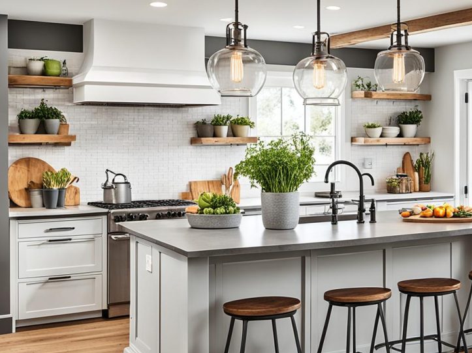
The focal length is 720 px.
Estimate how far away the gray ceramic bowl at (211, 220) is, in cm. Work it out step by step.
Edges: (187, 221), (241, 221)
Real span ≈ 34.6 cm
Span in pixels = 241 - 187 = 54 px
Depth = focal length * real span / span in pixels = 720 * 34.6 / 54 = 461.3 cm
